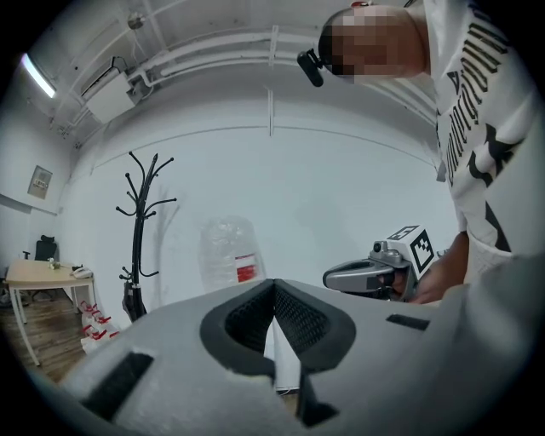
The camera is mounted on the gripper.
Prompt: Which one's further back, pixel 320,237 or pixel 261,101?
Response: pixel 261,101

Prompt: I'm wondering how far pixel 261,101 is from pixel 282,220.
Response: roughly 120.4 cm

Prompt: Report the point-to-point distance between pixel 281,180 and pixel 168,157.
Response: roughly 98.5 cm

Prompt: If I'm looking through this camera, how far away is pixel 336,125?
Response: roughly 98.8 cm

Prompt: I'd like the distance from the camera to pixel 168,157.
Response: roughly 86.5 cm

